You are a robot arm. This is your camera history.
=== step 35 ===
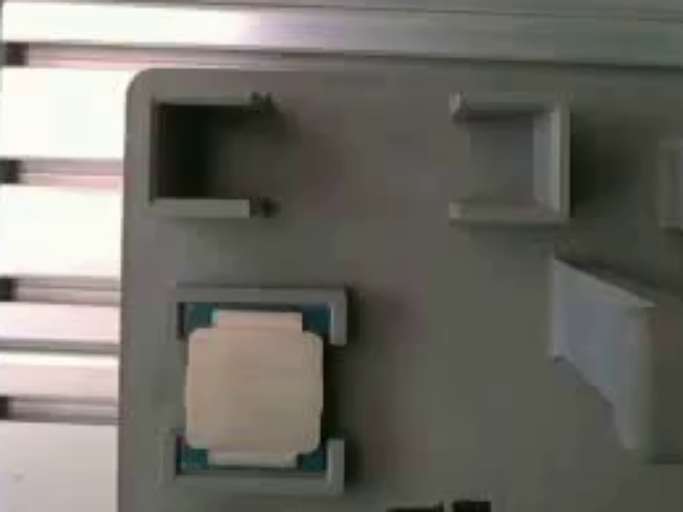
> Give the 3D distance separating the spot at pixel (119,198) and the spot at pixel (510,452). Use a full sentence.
The distance of the spot at pixel (119,198) from the spot at pixel (510,452) is about 15.5 cm.
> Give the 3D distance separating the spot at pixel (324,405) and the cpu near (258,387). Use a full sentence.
The real-world distance between the spot at pixel (324,405) and the cpu near (258,387) is approximately 2.6 cm.
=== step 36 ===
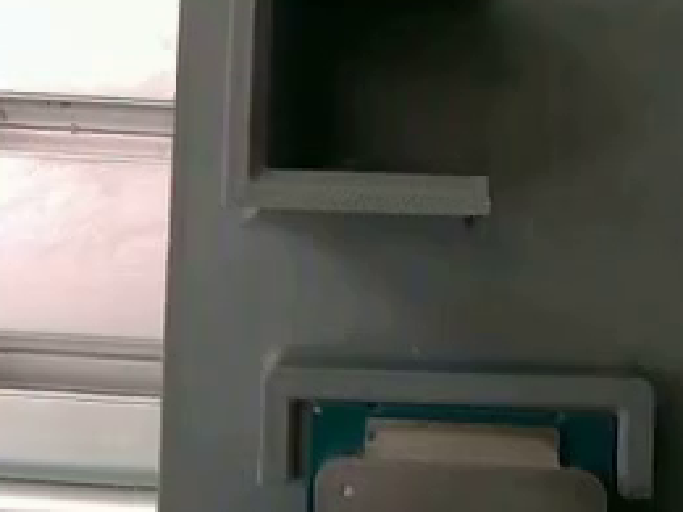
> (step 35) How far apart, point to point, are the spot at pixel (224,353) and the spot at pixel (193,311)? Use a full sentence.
From the spot at pixel (224,353) to the spot at pixel (193,311) it is 1.7 cm.
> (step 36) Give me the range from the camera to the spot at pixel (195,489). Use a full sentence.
The range from the camera to the spot at pixel (195,489) is 17.0 cm.
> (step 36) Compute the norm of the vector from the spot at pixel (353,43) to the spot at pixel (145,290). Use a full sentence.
The 3D distance between the spot at pixel (353,43) and the spot at pixel (145,290) comes to 5.4 cm.
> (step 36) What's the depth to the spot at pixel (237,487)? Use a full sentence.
From where the picture was taken, the spot at pixel (237,487) is about 17.0 cm away.
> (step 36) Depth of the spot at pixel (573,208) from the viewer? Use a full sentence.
The camera sees the spot at pixel (573,208) at a depth of 16.6 cm.
